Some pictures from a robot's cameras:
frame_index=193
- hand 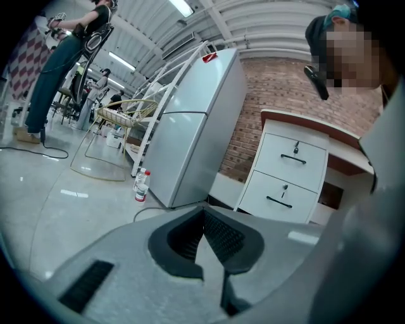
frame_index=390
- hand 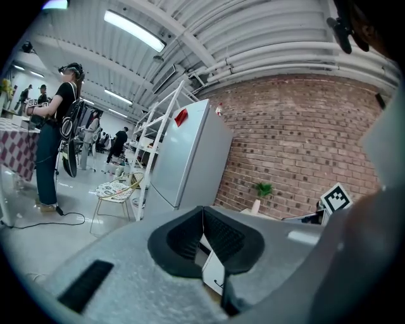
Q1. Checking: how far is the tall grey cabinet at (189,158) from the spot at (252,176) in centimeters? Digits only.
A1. 66.4

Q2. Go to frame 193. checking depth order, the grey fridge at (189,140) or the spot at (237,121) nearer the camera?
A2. grey fridge at (189,140)

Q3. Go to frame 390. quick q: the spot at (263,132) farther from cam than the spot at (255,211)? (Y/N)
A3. Y

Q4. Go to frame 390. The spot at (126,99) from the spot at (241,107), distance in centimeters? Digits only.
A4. 406.2

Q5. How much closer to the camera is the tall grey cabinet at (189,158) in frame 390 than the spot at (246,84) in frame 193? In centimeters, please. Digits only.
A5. 27.1

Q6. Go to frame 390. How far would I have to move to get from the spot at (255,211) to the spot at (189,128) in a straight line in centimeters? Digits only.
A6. 87.7

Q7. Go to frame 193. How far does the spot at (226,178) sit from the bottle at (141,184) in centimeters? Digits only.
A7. 77.0

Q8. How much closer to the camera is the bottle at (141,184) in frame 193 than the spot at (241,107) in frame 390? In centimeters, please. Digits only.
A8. 67.6

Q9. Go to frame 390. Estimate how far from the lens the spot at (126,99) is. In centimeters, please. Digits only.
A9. 266.4

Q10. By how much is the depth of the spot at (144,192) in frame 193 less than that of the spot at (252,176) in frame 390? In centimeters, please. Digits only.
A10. 39.6

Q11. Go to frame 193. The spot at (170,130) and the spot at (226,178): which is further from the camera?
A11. spot at (226,178)

